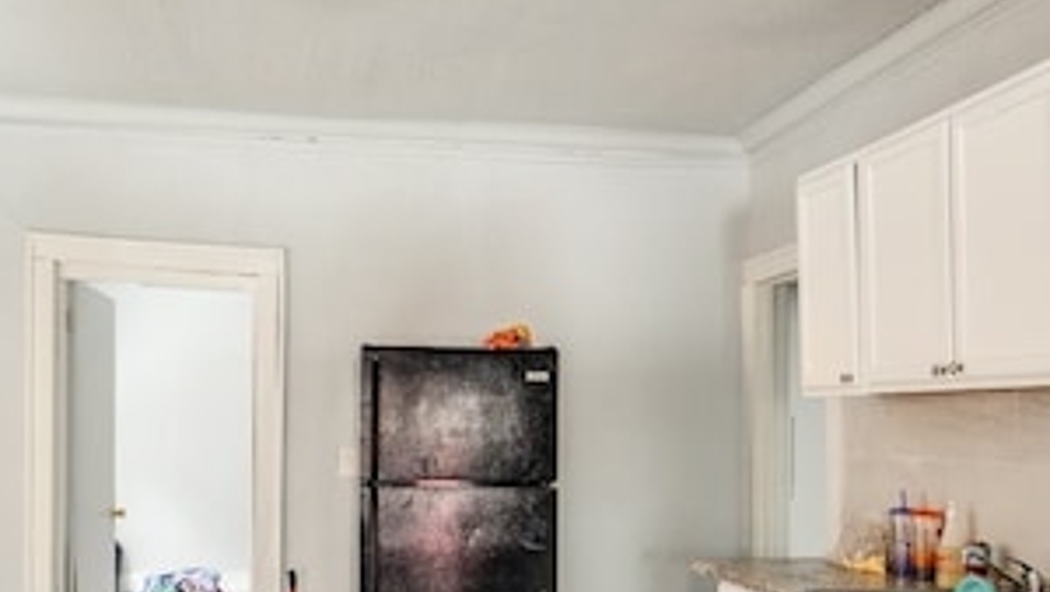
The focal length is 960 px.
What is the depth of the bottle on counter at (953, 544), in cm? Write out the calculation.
Opposite edges: (960, 501), (946, 589)
True size ≈ 25.7 cm
Size in the image = √((960 − 946)² + (589 − 501)²) = 89 px
Distance from the camera = focal length × true size ÷ size in the image = 960 × 25.7 ÷ 89 = 277.2 cm
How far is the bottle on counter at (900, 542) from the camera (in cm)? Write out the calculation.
Opposite edges: (902, 503), (901, 580)
True size ≈ 23.4 cm
Size in the image = √((902 − 901)² + (580 − 503)²) = 77 px
Distance from the camera = focal length × true size ÷ size in the image = 960 × 23.4 ÷ 77 = 291.7 cm
